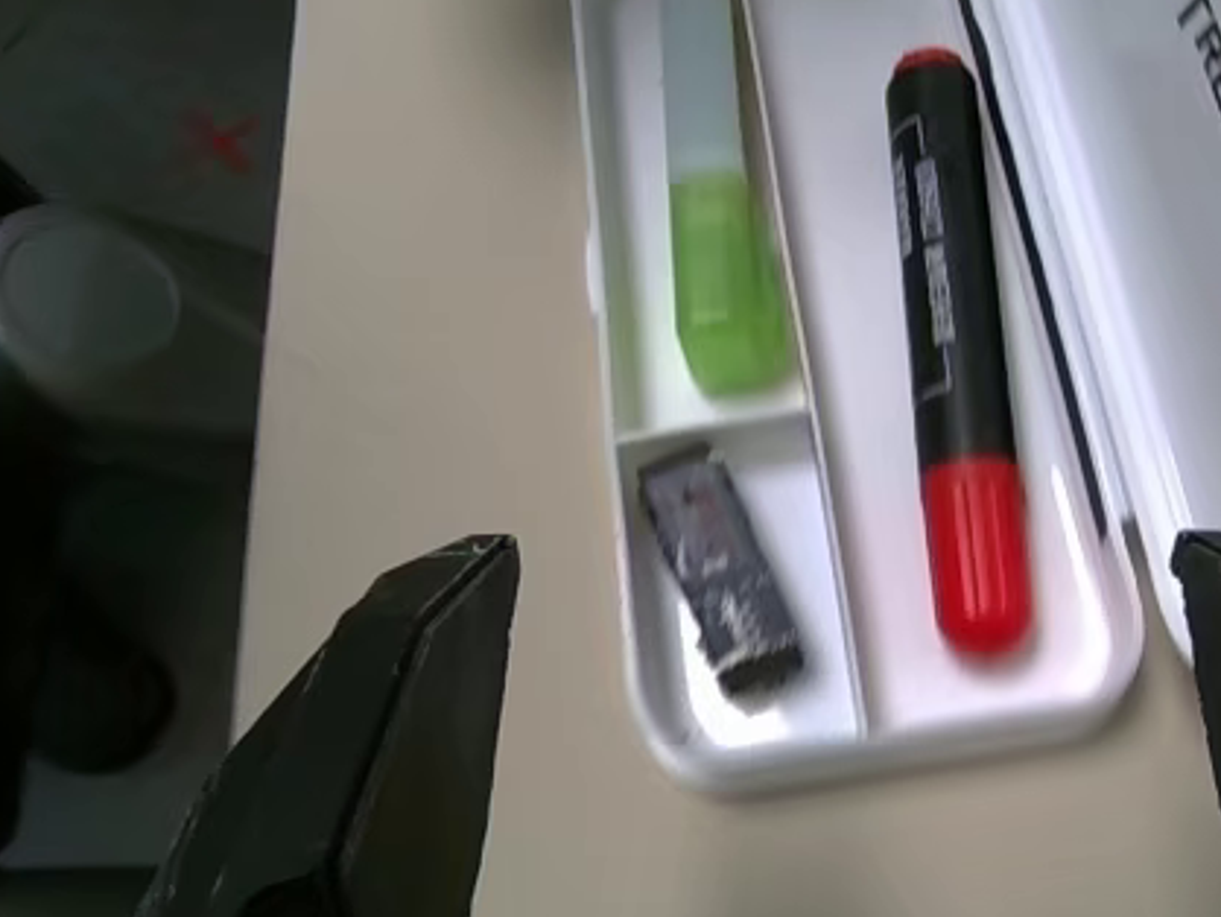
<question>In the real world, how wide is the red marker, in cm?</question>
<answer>1.6 cm.</answer>
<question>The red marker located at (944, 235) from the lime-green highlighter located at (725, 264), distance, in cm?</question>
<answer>4.2 cm.</answer>
